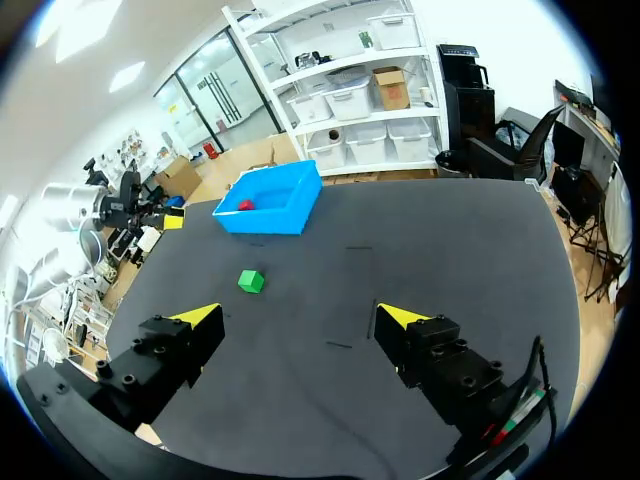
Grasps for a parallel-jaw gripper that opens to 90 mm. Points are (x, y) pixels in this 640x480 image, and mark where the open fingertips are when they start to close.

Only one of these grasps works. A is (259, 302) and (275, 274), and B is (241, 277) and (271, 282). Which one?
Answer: B

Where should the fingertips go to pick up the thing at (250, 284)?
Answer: [[246, 299], [259, 270]]

